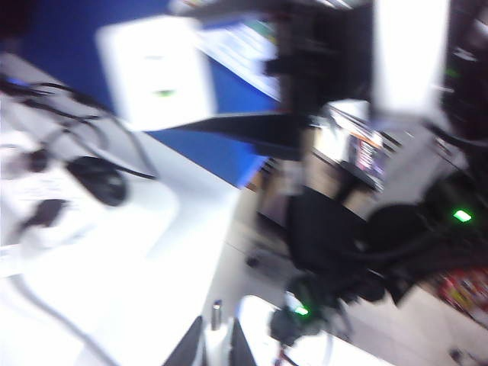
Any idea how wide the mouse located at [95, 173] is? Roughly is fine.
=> 57 millimetres
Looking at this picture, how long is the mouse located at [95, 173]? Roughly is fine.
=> 96 millimetres
